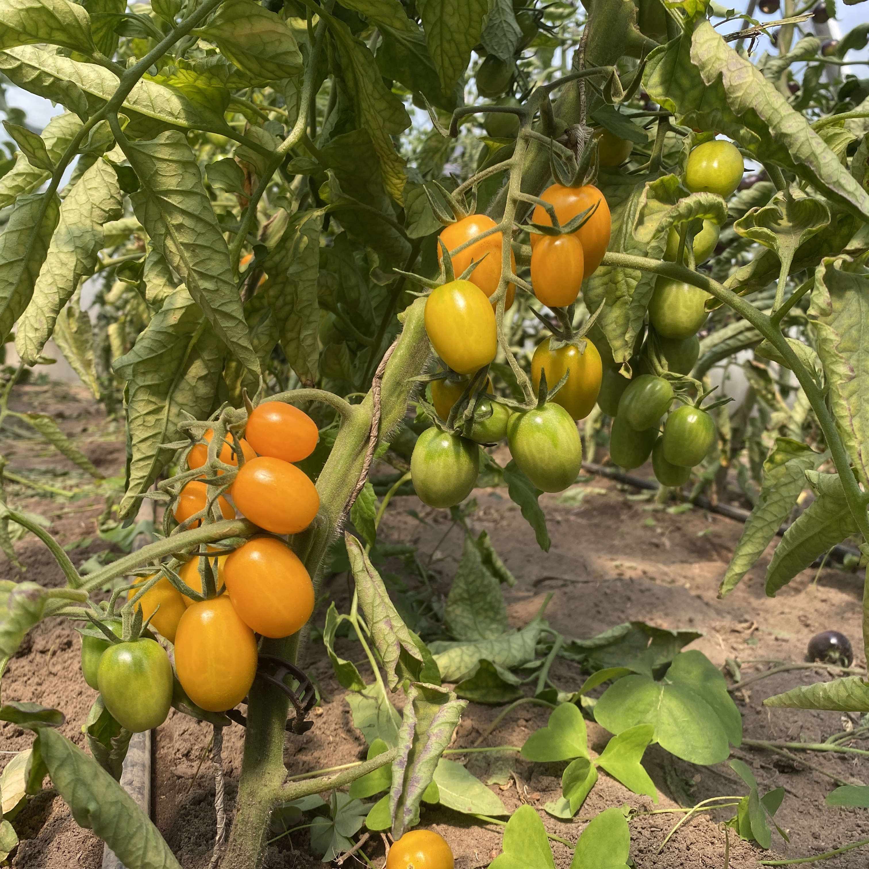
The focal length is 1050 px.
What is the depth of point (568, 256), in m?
0.42
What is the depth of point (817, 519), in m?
0.46
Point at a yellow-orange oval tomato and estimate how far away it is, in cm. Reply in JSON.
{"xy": [215, 654], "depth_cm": 40.2}
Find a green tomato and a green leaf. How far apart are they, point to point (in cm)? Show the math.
Green tomato: pixel (136, 684), depth ≈ 39.0 cm
Green leaf: pixel (188, 234), depth ≈ 42.6 cm
Gap in the image plane ≈ 17.3 cm
Depth gap = 42.6 − 39.0 = 3.6 cm
Straight-line distance = √(gap in the image plane² + depth gap²) = √(17.3² + 3.6²) = 17.7 cm
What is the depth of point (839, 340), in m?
0.40
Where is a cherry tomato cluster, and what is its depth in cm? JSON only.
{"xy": [238, 584], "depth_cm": 40.4}
